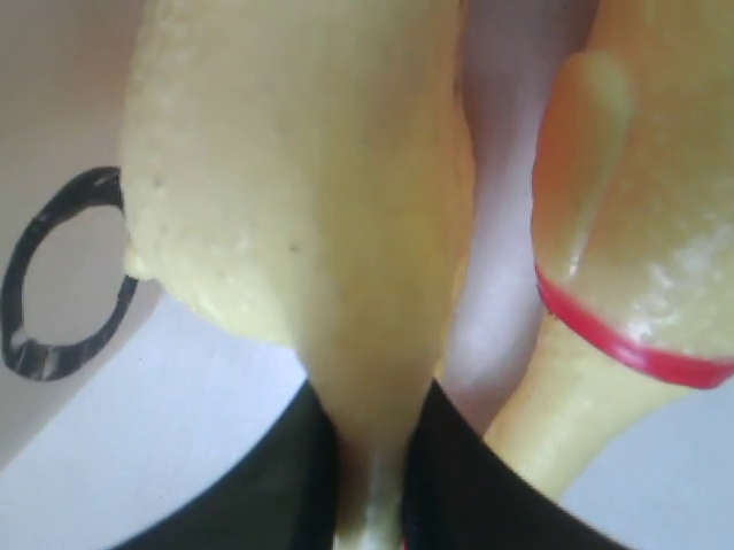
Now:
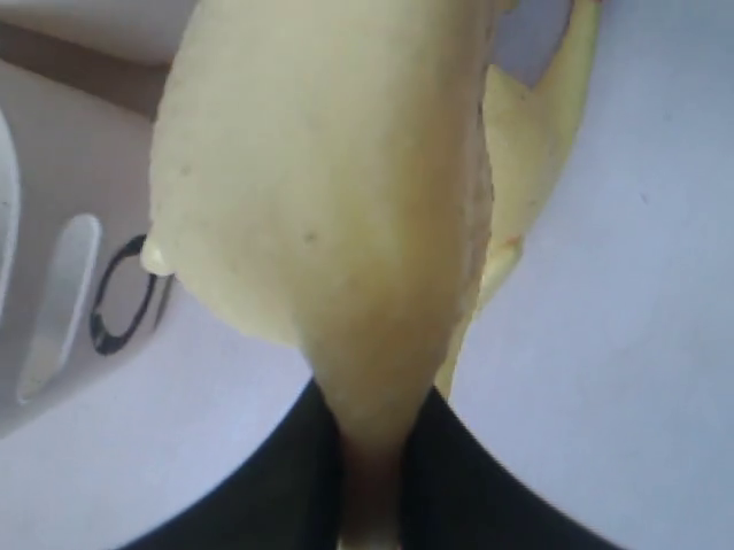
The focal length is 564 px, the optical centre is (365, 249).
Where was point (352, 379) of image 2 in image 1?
moved
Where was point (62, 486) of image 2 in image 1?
[97, 450]
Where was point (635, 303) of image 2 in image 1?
out of view
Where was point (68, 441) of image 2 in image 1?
[88, 404]
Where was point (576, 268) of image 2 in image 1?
out of view
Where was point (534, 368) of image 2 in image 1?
out of view
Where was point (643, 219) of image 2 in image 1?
out of view
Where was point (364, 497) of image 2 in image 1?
moved
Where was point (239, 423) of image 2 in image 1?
hidden
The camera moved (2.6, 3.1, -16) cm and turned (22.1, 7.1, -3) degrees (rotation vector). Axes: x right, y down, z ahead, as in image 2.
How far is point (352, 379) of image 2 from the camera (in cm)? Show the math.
Match in image 1: it moved, so can't triangulate
Depth by eye ≈ 8.8 cm
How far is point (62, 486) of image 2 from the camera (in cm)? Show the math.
Match in image 1: (97, 450)
Lens distortion: small
With the camera's turn undone = (97, 450) rotated by (-22.1, -7.1, 3) degrees = (-106, 763)
Disparity in y = 763 − 486 = 277 px
Pixels from centre = 763 − 249 = 514 px
Depth = (focal length × move down − pixels from centre × move ahead) / disparity = (564 × 3.1 − 514 × (-16)) / 277 = (1748.4 − (-8224)) / 277 = 9972.4 / 277 = 36.0 cm
